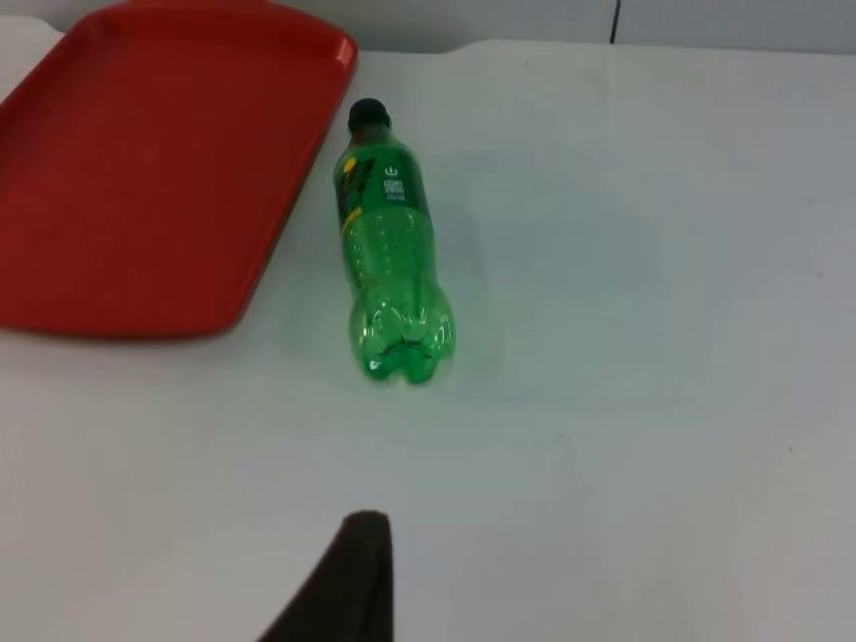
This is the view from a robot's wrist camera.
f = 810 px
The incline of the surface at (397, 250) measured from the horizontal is 8 deg.
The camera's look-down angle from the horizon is 48 deg.
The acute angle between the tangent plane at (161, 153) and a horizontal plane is 0 deg.
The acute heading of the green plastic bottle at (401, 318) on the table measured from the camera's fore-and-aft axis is 9 deg.
